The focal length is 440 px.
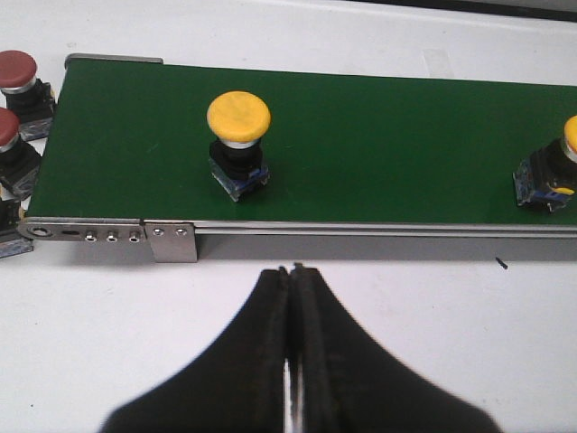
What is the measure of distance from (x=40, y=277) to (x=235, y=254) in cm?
15.0

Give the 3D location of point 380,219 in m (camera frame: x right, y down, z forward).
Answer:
(0.068, 0.002, 0.327)

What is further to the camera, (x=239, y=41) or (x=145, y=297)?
(x=239, y=41)

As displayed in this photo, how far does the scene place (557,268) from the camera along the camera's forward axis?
1.336ft

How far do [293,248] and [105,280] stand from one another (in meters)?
0.15

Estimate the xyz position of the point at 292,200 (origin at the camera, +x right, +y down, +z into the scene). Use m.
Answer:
(0.003, -0.012, 0.325)

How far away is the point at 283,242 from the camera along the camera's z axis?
38.6 centimetres

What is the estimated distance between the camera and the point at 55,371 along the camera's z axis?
1.045 ft

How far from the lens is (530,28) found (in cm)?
57.0

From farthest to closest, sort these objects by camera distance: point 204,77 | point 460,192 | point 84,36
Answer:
point 84,36
point 204,77
point 460,192

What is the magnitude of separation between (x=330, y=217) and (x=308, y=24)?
0.30 m

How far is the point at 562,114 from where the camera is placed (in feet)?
1.32

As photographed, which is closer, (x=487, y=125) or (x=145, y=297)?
(x=145, y=297)

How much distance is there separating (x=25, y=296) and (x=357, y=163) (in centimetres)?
27.2

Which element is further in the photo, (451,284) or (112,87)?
(451,284)

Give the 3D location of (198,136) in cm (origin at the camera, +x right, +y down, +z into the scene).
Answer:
(-7.0, -6.2, 34.1)

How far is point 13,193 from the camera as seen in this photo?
1.192 feet

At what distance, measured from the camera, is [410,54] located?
0.52 meters

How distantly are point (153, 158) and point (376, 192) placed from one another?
0.558 ft

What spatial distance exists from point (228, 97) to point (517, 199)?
0.784ft

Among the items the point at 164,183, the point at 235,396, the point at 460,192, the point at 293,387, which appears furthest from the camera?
the point at 460,192

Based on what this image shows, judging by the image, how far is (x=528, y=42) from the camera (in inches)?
21.88

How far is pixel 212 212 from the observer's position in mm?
313
